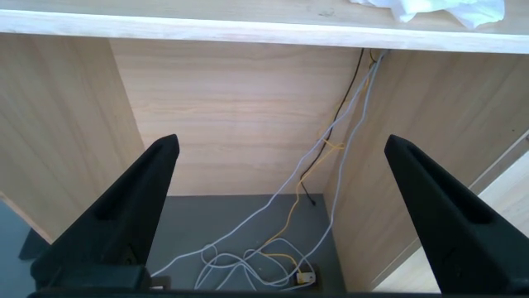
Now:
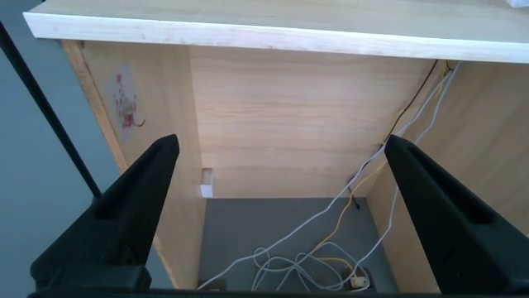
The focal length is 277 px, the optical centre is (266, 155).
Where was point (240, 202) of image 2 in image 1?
[194, 198]
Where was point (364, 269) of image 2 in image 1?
[311, 264]
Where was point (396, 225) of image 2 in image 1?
[343, 221]
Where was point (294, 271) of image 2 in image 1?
[240, 268]
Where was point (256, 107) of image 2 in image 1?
[191, 102]
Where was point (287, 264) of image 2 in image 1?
[234, 260]
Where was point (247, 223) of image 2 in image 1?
[199, 220]
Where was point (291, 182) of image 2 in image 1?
[243, 178]
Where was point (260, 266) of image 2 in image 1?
[207, 262]
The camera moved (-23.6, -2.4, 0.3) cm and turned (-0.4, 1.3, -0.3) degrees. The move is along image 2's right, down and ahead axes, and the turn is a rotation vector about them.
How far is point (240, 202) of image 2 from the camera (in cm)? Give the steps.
In image 1: (194, 198)
Lens distortion: small
With the camera's turn undone = (194, 198) rotated by (0.4, -1.3, 0.3) degrees = (187, 196)
Shift in x = 187 - 240 = -53 px
Pixels from centre = 187 - 266 = -79 px
Depth = (focal length × move right - pixels from centre × move ahead) / shift = (277 × (-23.6) - (-79) × 0.3) / (-53) = (-6537.2 - (-23.7)) / (-53) = -6513.5 / (-53) = 122.9 cm
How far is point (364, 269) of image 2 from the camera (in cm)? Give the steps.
In image 1: (311, 264)
Lens distortion: small
With the camera's turn undone = (311, 264) rotated by (0.4, -1.3, 0.3) degrees = (304, 262)
Shift in x = 304 - 364 = -60 px
Pixels from centre = 304 - 266 = 38 px
Depth = (focal length × move right - pixels from centre × move ahead) / shift = (277 × (-23.6) - 38 × 0.3) / (-60) = (-6537.2 - 11.4) / (-60) = -6548.6 / (-60) = 109.1 cm
